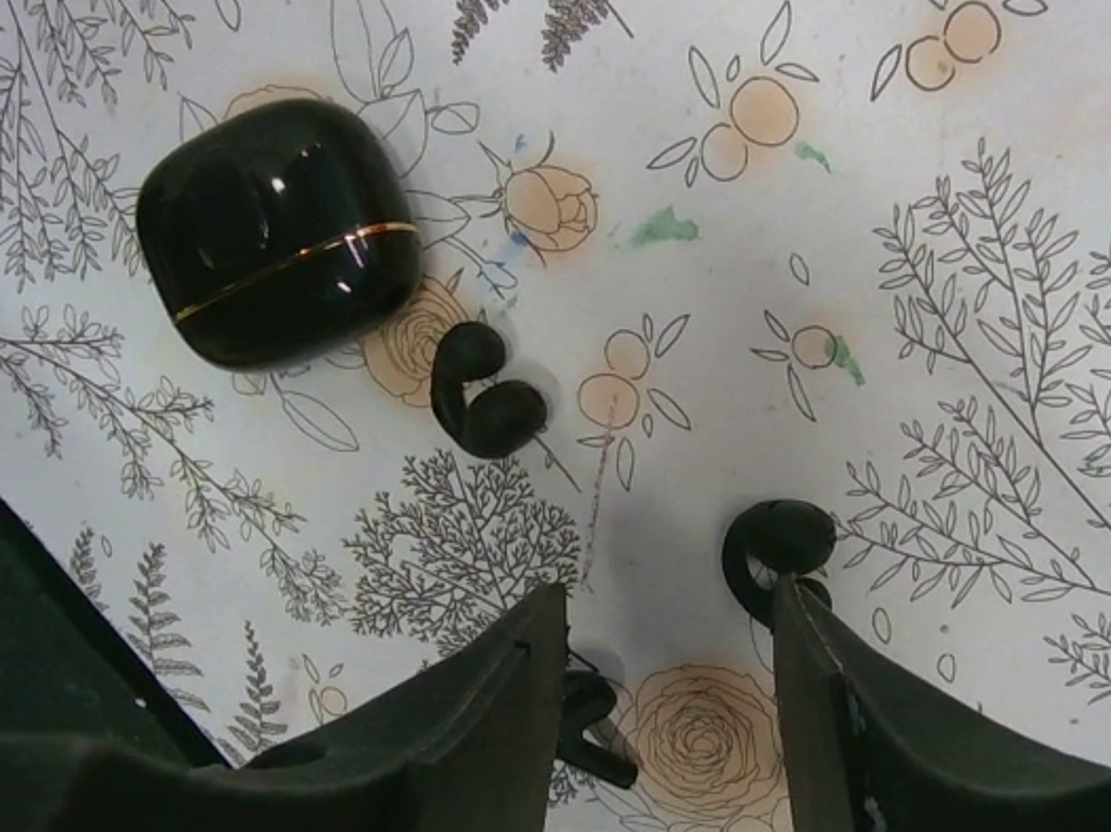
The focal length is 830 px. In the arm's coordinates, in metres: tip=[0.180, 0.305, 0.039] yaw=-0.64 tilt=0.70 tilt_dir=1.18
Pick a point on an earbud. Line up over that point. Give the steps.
Earbud: at (491, 427)
Going straight down, the gripper lands at: (693, 564)
Offset right in the picture ≈ -0.037 m
Offset up in the picture ≈ 0.030 m
Picture right, in the arm's axes = (cos(yaw), sin(yaw)) = (cos(-0.64), sin(-0.64)) = (0.802, -0.597)
Picture up, in the arm's axes = (-sin(yaw), cos(yaw)) = (0.597, 0.802)
Move = offset right × picture right + offset up × picture up = -0.037 × (0.802, -0.597) + 0.030 × (0.597, 0.802) = (-0.012, 0.046) m
New position = tip + move = (0.180, 0.305) + (-0.012, 0.046) = (0.168, 0.351) m
Length of the move = √((-0.012)² + 0.046²) = 0.048 m
Lined up to begin with (within 0.02 m)? 0.048 ≥ 0.02, so no
